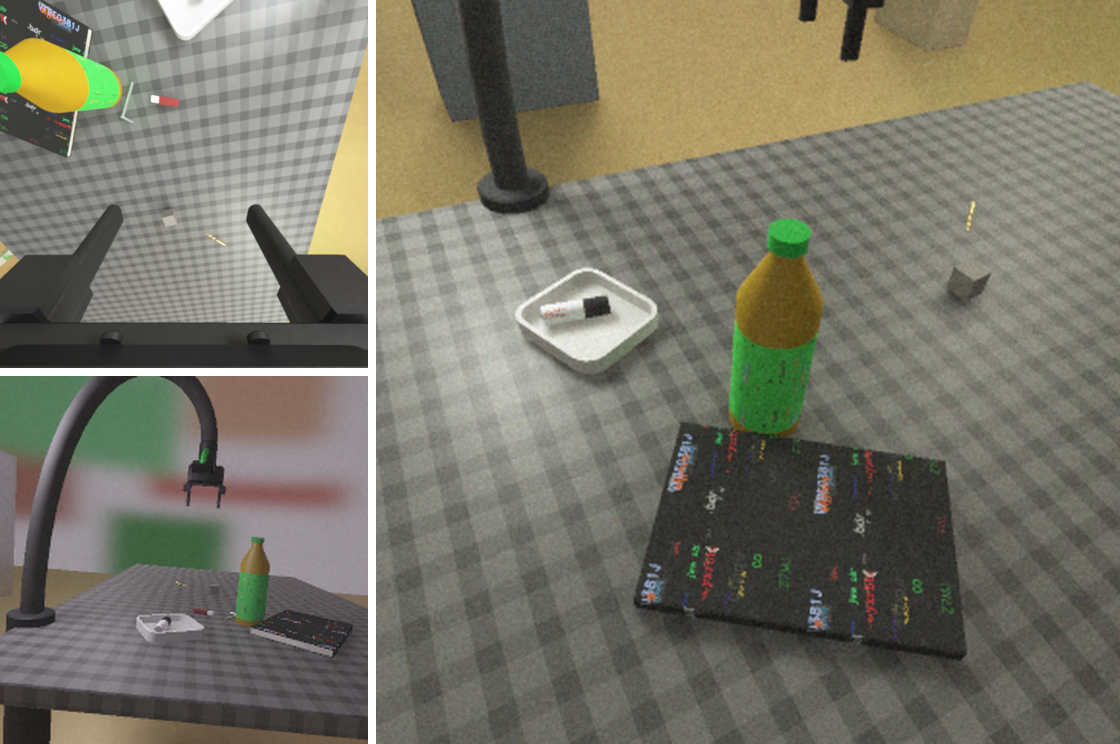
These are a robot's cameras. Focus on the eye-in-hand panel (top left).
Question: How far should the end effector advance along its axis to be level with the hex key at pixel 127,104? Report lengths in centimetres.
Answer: 27.4cm.

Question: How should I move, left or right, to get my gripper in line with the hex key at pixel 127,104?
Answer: Left.

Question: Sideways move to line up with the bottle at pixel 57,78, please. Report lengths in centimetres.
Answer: Left by 12.8cm.

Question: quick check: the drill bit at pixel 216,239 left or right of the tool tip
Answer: Right.

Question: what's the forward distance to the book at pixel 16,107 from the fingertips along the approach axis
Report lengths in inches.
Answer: 10.3in.

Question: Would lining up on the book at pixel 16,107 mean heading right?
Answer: No.

